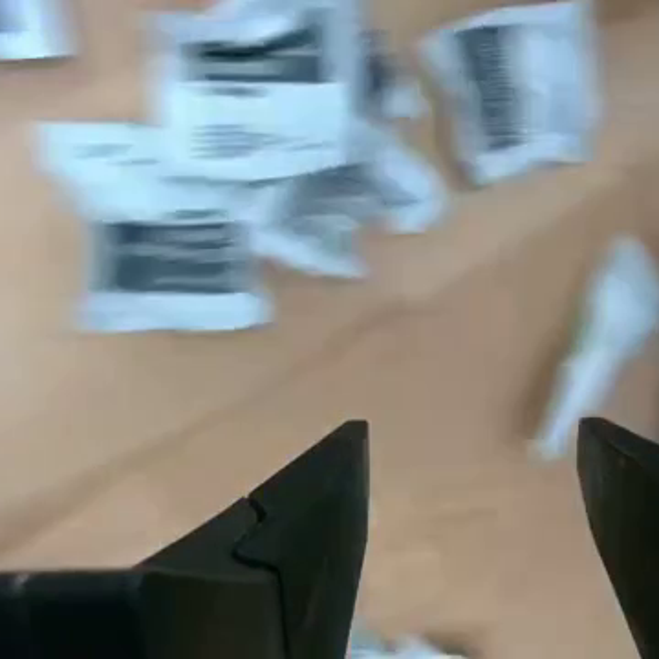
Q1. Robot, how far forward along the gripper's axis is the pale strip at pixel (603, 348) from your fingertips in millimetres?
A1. 95 millimetres

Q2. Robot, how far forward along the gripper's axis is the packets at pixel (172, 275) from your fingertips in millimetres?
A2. 53 millimetres

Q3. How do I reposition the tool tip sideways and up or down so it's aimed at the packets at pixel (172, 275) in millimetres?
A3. Left by 73 millimetres, up by 17 millimetres

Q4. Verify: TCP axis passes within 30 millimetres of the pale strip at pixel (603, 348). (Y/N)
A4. N

